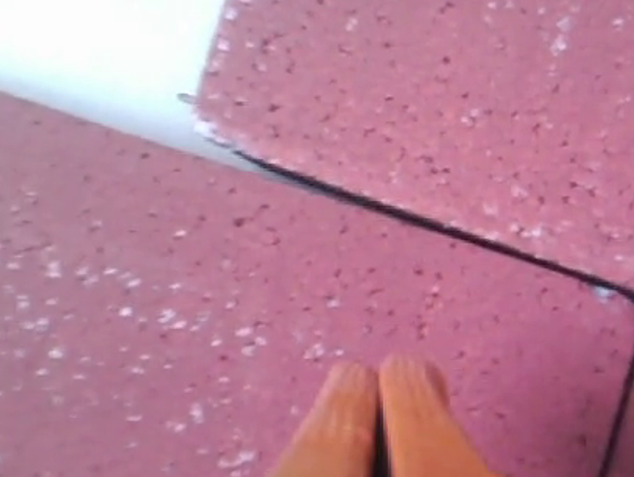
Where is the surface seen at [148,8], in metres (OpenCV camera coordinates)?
(-0.050, -0.069, 0.234)

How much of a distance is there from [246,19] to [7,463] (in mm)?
115

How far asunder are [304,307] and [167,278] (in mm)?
33

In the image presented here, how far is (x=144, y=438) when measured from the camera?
17.9 centimetres

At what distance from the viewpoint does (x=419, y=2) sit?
16.9cm

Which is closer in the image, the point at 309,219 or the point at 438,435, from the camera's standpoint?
the point at 438,435

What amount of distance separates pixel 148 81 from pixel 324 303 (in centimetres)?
10.1

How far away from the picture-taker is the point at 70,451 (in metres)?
0.182

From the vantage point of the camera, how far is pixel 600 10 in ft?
0.537

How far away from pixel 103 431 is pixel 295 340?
0.048 metres

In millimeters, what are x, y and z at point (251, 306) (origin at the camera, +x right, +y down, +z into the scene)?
(-15, 15, 175)

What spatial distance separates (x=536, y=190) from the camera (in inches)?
6.41

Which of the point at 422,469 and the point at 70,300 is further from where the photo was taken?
the point at 70,300

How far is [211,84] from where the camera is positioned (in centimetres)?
17.8

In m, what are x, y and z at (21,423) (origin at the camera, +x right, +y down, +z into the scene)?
(-0.067, 0.042, 0.185)

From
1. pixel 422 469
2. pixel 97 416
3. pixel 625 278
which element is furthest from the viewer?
pixel 97 416

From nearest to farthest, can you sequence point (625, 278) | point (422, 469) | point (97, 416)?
1. point (422, 469)
2. point (625, 278)
3. point (97, 416)

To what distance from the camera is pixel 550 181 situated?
0.533ft

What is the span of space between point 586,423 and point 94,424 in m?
0.109

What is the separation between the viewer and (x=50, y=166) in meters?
0.187

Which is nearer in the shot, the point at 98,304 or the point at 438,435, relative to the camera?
the point at 438,435

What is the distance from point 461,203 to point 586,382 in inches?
1.82

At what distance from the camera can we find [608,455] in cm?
15.9
